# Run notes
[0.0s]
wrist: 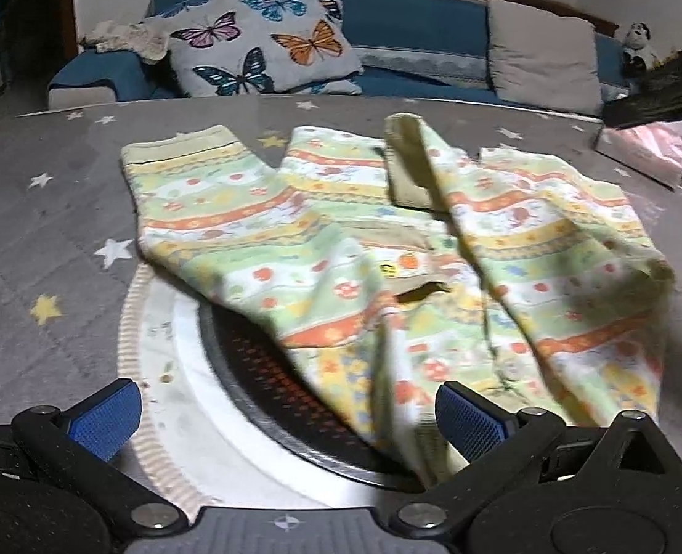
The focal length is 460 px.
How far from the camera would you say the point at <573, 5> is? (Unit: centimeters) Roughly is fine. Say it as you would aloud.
two hundred thirty-four centimetres
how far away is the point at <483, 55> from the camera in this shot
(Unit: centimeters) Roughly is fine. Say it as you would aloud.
one hundred seventy-nine centimetres
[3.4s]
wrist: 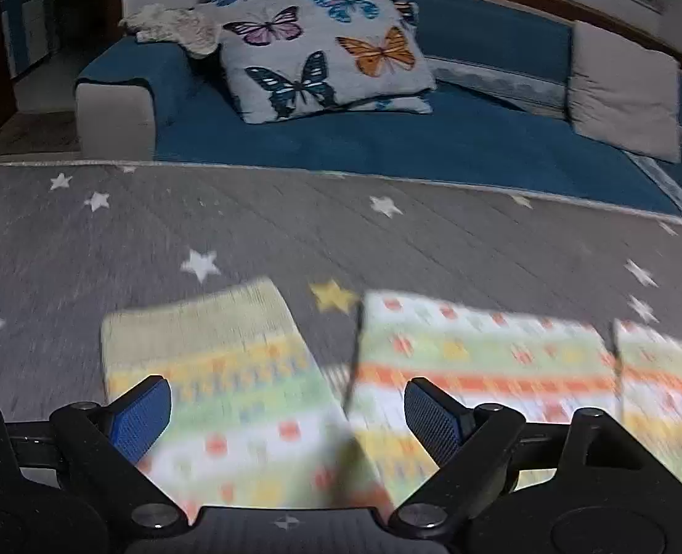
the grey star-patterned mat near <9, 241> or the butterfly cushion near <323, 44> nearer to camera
the grey star-patterned mat
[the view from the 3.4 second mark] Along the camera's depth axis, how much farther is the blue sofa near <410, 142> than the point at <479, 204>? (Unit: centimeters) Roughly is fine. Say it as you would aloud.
seventy-eight centimetres
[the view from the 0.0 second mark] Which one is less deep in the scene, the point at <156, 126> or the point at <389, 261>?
the point at <389, 261>
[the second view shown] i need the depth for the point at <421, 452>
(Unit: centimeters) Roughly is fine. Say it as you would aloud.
twenty centimetres
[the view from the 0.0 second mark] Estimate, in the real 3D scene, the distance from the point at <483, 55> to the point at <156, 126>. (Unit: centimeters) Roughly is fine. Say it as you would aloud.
one hundred eighty-one centimetres
